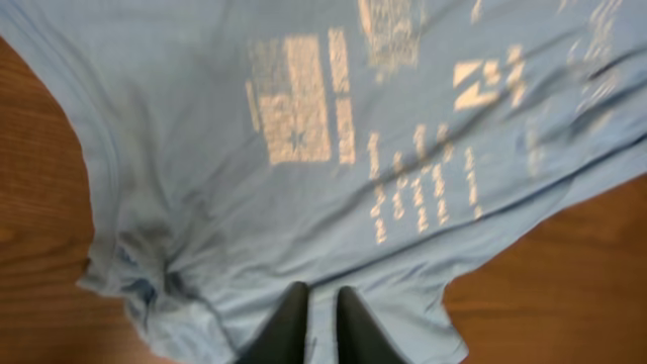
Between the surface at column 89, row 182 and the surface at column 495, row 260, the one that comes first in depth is the surface at column 89, row 182.
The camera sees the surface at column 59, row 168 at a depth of 0.171 m.
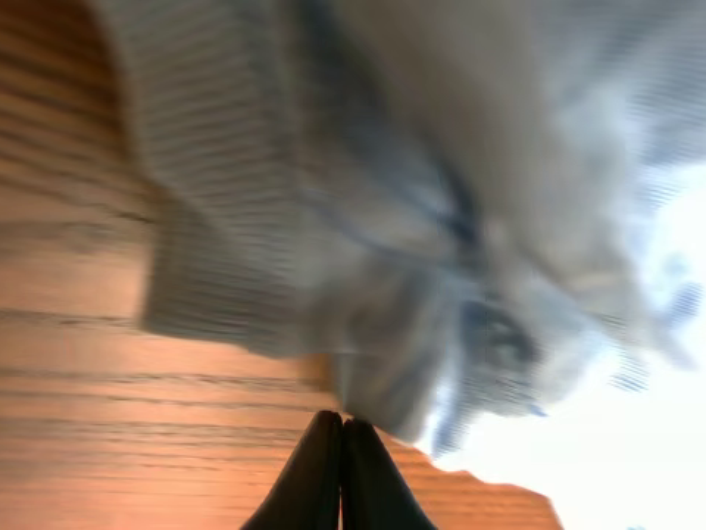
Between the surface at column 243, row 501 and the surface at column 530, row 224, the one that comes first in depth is the surface at column 530, row 224.
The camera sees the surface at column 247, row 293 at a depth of 0.080 m.
